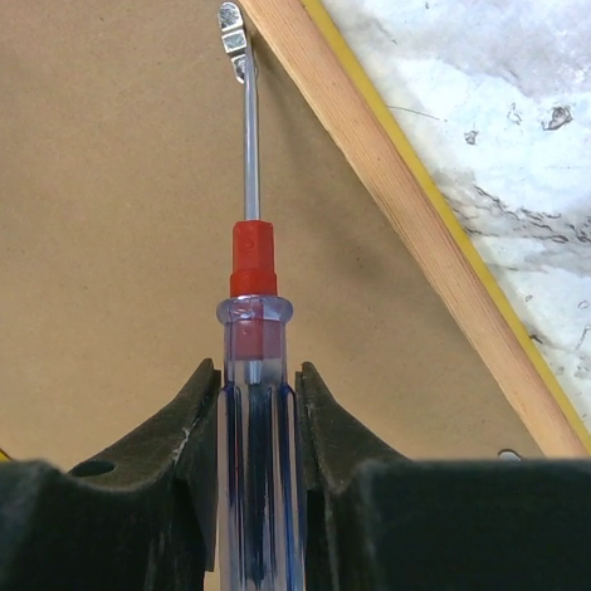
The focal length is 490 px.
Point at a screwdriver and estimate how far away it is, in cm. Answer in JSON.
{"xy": [260, 474], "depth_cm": 11.2}
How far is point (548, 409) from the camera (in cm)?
18.1
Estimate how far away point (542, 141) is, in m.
0.155
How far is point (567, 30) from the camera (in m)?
0.138
